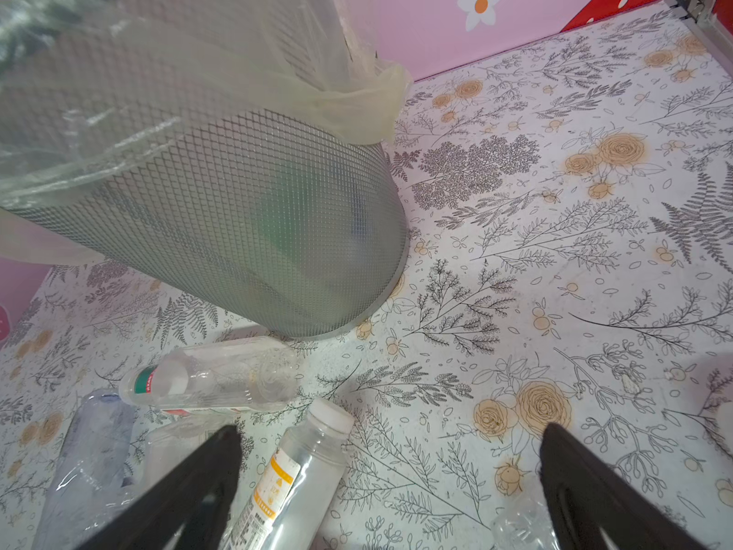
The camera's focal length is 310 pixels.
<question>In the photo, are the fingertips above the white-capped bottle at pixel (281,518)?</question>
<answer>Yes.</answer>
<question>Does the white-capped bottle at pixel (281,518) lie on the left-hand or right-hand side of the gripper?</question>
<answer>Easy: left.</answer>
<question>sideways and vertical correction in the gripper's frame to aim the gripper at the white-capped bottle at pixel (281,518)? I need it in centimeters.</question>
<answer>Aligning the claw with the white-capped bottle at pixel (281,518) in the gripper's frame takes 8.0 centimeters to the left and 16.3 centimeters down.</answer>
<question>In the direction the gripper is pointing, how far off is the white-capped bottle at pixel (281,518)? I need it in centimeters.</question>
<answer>The white-capped bottle at pixel (281,518) is 6.2 centimeters ahead.</answer>
